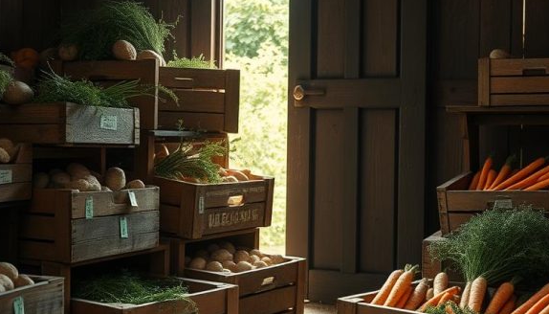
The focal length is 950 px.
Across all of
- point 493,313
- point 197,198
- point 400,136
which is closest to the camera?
point 493,313

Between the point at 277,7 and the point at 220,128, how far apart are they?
397 cm

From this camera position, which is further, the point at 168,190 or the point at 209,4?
the point at 209,4

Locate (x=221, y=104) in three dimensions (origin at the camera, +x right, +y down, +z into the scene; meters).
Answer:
(-0.28, -0.28, 5.09)

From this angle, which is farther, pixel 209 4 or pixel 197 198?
pixel 209 4

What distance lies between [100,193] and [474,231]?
5.22ft

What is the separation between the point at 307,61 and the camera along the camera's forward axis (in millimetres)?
5731

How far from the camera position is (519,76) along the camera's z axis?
4709 mm

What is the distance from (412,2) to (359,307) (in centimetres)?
236

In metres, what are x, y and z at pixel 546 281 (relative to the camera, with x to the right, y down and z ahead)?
(1.19, 0.55, 4.11)

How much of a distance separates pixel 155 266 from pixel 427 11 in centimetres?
220

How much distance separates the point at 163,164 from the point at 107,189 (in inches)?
29.0

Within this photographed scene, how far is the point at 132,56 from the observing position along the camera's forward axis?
15.5 ft

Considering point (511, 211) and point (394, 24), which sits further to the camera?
point (394, 24)

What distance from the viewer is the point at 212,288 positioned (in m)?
4.18

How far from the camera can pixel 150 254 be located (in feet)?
14.9

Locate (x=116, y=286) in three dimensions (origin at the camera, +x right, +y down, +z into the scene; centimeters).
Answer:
(-67, 55, 397)

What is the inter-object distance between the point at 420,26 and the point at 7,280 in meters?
3.02

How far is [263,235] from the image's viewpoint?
9149 mm

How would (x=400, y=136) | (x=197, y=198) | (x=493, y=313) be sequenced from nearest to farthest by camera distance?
(x=493, y=313)
(x=197, y=198)
(x=400, y=136)

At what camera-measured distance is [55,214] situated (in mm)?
3856

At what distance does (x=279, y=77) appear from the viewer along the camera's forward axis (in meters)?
8.97

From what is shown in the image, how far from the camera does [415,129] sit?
5477mm
